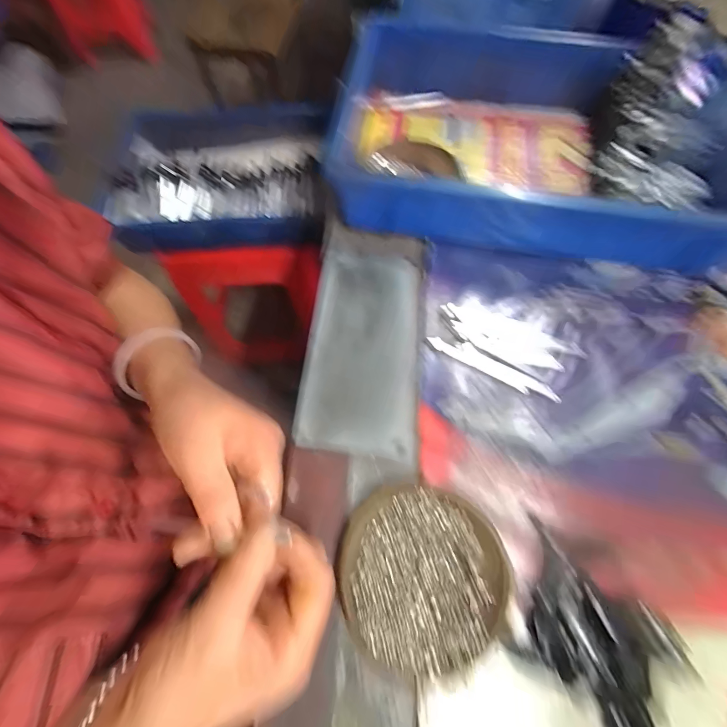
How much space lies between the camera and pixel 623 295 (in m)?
0.321

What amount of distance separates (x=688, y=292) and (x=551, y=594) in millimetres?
336

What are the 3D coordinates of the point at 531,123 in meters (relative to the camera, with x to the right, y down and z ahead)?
(0.227, -0.325, 0.417)

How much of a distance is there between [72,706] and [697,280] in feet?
2.028

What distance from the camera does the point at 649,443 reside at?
263 mm

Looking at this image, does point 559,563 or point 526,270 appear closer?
point 559,563

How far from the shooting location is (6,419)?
0.180 metres

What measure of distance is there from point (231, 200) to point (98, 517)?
0.485m

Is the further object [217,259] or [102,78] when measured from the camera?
[102,78]

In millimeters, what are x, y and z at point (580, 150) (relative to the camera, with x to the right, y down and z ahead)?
(276, -271, 392)

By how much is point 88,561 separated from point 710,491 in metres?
0.469

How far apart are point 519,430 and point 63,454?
340 mm

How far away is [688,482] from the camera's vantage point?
0.249 metres

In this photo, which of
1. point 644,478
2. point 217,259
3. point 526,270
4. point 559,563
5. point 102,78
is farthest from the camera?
point 102,78

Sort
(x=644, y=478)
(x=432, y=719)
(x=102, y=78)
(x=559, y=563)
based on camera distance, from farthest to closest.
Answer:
(x=102, y=78)
(x=644, y=478)
(x=559, y=563)
(x=432, y=719)

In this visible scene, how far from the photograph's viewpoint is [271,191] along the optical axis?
51.3 cm

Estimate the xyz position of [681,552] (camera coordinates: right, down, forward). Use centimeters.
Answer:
(23.3, 13.9, 22.6)

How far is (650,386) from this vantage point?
285 mm

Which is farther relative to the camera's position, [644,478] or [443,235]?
[443,235]

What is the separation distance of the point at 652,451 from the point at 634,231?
19.6 centimetres

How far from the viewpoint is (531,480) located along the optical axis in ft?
0.830

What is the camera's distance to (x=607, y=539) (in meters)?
0.234

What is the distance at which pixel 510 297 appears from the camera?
1.053 ft
